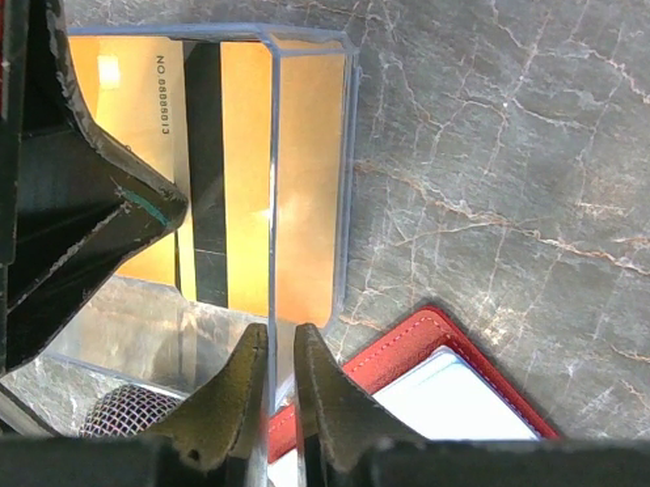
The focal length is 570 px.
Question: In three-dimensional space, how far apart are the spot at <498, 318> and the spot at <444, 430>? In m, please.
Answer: approximately 0.041 metres

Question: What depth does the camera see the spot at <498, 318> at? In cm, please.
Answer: approximately 17.9 centimetres

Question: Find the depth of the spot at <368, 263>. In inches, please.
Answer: approximately 7.4 inches

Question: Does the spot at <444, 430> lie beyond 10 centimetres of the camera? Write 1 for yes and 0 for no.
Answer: 1

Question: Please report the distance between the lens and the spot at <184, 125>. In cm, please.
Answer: approximately 17.9 centimetres

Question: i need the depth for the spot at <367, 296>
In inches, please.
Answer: approximately 7.5 inches

